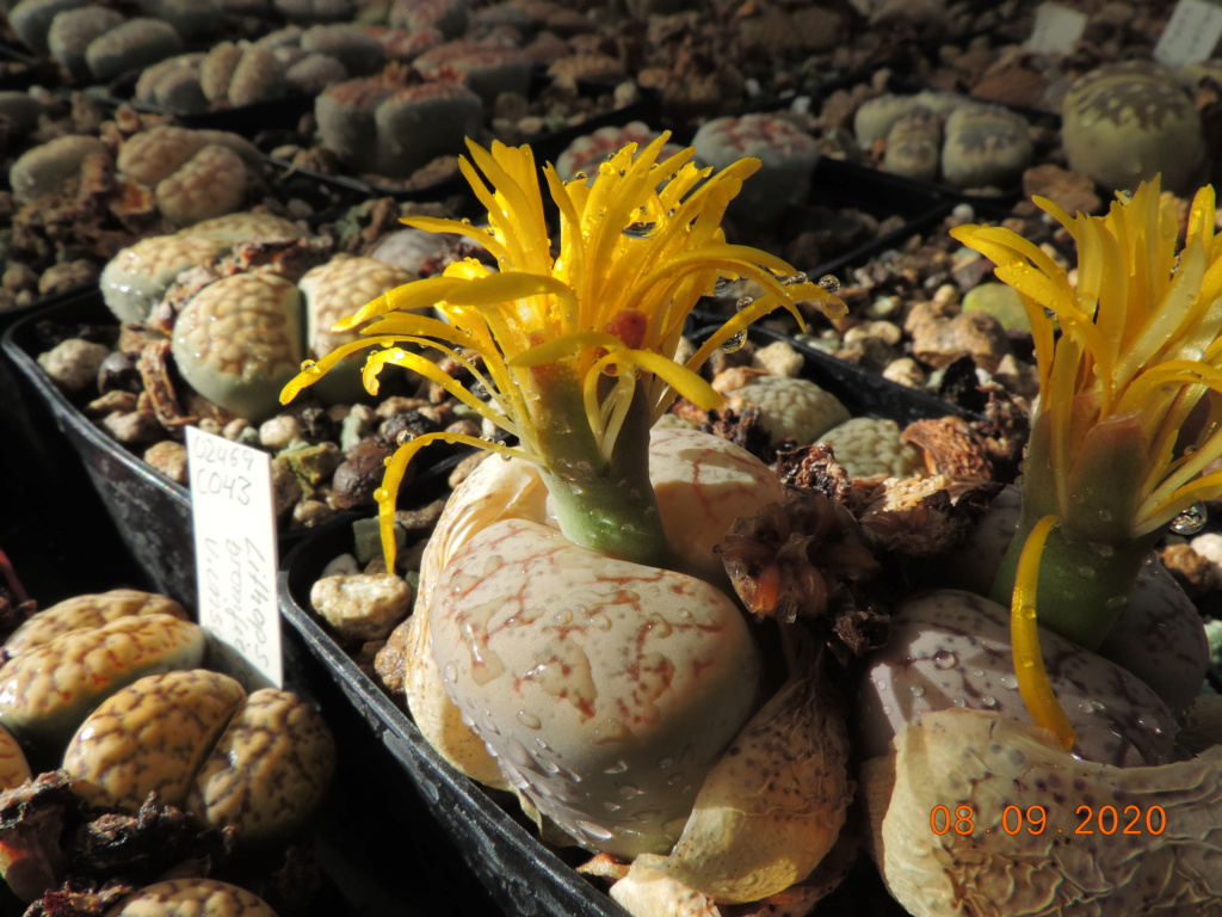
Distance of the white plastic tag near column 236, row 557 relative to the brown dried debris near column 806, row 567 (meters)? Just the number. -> 0.078
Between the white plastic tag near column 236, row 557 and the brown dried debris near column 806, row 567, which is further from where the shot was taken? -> white plastic tag
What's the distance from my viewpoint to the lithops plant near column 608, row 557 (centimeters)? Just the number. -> 10.2
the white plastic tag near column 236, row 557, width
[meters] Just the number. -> 0.009
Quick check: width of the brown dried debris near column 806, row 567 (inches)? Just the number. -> 0.5
